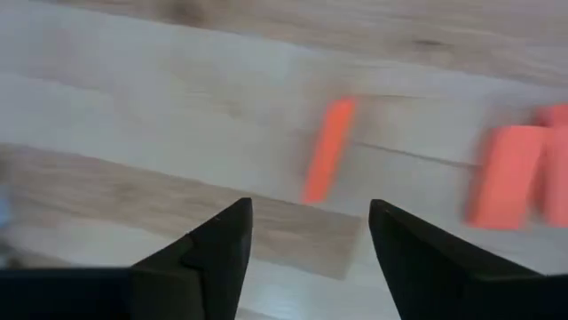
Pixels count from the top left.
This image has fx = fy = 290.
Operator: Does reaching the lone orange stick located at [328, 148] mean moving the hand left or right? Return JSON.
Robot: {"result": "right"}
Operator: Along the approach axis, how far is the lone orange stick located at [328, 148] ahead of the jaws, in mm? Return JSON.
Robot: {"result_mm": 54}
